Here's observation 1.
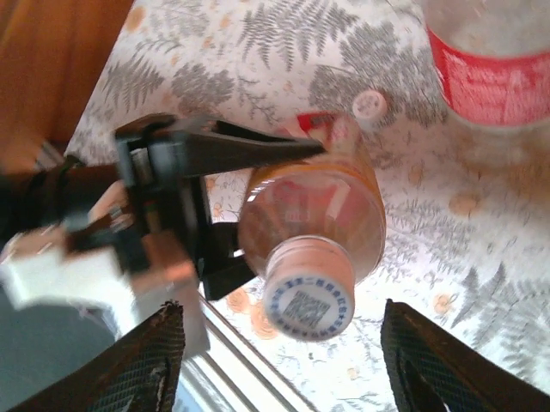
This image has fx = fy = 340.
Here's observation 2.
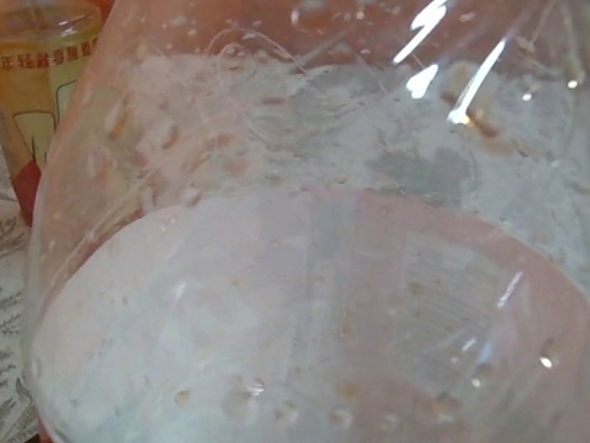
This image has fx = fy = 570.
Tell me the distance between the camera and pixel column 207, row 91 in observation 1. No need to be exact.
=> approximately 44 centimeters
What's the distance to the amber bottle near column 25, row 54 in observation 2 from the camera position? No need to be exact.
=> approximately 27 centimeters
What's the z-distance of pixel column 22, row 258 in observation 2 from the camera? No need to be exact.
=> approximately 35 centimeters
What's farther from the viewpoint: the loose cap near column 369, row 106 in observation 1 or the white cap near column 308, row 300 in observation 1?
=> the loose cap
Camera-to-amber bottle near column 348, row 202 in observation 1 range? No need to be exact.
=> approximately 13 centimeters
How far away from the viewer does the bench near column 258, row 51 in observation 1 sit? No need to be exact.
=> approximately 40 centimeters
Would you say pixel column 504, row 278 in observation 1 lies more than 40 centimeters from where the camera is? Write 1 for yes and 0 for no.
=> 0
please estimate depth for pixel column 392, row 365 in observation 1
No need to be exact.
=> approximately 9 centimeters
